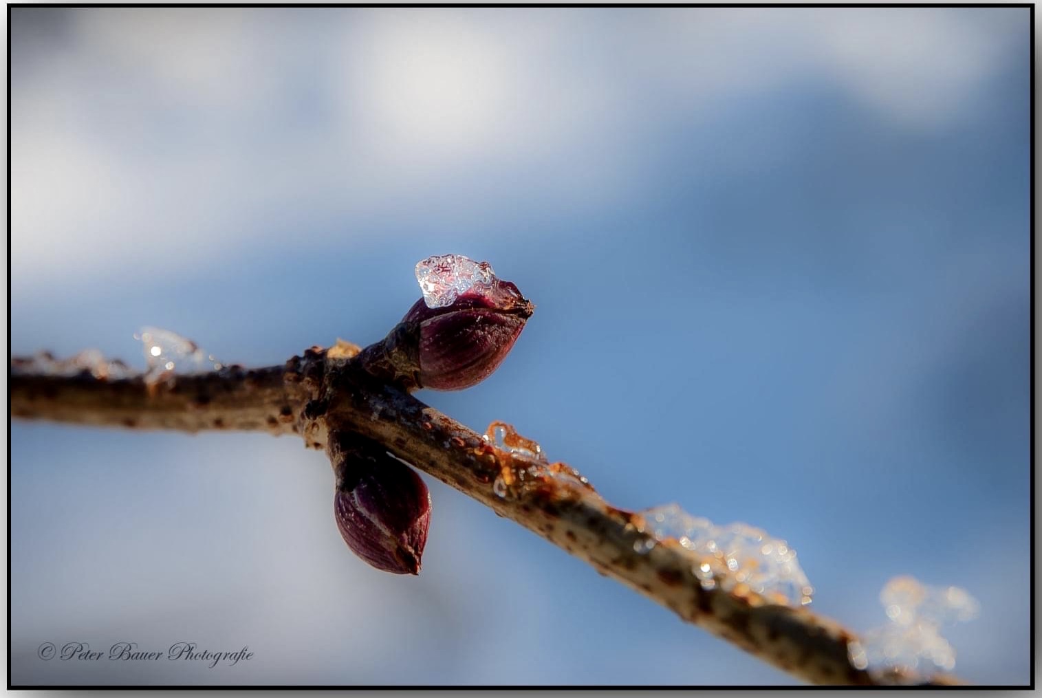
Question: Where along the depth axis is the ice-capped bud at column 463, row 321, counting from the camera in centimetres?
Answer: About 7.1cm from the camera.

Question: How far away from the viewer does the brown twig sit in centimetres?
Answer: Around 6.5cm.

Question: If I'm looking through this camera, how far away is the surface at column 496, row 302 in centimetres?
Answer: About 7.2cm.

Question: Depth reading at the surface at column 354, row 388 in centimetres?
Answer: Roughly 7.2cm.

Question: I'd like the distance from the camera to the surface at column 181, row 397. Report lengths in centimetres.
Answer: 7.2cm.

Question: Camera-to-surface at column 353, row 453 range in centimetres?
Answer: The depth is 7.1cm.

